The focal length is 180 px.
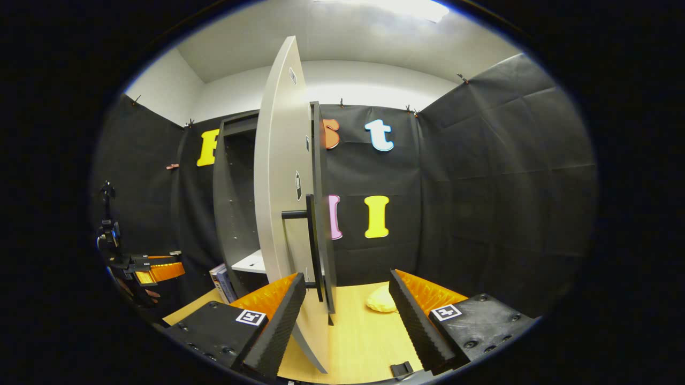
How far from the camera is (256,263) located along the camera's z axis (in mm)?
529

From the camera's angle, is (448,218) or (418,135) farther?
(418,135)

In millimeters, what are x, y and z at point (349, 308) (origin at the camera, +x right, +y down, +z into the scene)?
(28, 561, 610)

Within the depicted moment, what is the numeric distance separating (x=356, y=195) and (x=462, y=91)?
95.4 centimetres

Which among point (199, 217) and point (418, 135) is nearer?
point (199, 217)

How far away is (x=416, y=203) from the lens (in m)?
1.029

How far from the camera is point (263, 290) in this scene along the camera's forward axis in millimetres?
100

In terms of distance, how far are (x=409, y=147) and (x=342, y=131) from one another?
44.9 cm

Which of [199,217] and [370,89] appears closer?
[199,217]

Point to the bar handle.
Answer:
(312, 239)

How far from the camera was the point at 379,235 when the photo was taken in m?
1.010

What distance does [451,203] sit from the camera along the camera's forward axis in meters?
0.833

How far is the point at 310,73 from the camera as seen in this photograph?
3.493 ft

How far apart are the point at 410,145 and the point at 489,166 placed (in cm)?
57.2

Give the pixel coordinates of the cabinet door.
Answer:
(283, 214)

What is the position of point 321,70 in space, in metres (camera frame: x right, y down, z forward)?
(-0.190, -1.228, 1.081)

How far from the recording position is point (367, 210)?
100.2 cm

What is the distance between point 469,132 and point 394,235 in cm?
81.3

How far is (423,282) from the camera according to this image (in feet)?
0.352
